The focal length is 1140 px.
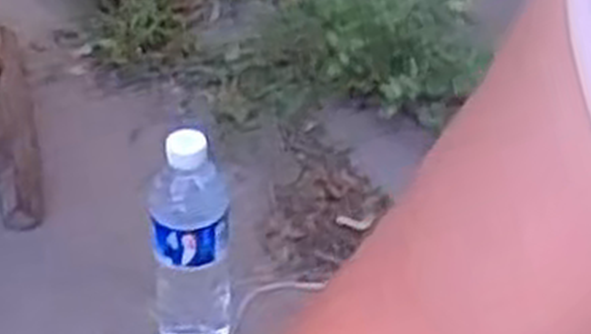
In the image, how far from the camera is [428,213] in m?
0.343

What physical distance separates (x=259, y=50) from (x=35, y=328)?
44.0 centimetres

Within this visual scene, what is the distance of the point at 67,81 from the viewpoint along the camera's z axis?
1.312 meters

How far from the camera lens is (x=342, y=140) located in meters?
1.224

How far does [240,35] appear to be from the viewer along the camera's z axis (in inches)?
52.78

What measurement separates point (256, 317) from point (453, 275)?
723 millimetres

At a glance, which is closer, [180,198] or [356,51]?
[180,198]

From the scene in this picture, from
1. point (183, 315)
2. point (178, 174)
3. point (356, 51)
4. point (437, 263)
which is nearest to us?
point (437, 263)

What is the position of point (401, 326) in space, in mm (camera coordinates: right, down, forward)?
(31, 47, 339)

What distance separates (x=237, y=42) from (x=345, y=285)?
989 millimetres

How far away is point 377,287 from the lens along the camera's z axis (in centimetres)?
35.4

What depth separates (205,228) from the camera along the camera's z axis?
919mm

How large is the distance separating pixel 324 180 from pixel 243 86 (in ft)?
0.551

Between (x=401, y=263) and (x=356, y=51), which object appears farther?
(x=356, y=51)

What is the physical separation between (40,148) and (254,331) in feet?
1.109

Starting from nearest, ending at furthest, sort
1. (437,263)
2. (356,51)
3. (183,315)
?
1. (437,263)
2. (183,315)
3. (356,51)

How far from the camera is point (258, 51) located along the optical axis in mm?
1322

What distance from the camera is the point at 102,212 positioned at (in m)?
1.137

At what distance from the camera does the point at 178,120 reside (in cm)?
126.3

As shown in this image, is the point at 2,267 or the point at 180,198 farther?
the point at 2,267

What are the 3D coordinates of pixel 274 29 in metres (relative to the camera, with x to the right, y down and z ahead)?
(-0.025, -0.161, 1.345)

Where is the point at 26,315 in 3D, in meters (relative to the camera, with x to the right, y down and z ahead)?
(-0.242, 0.134, 1.054)

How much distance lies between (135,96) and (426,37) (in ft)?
1.093
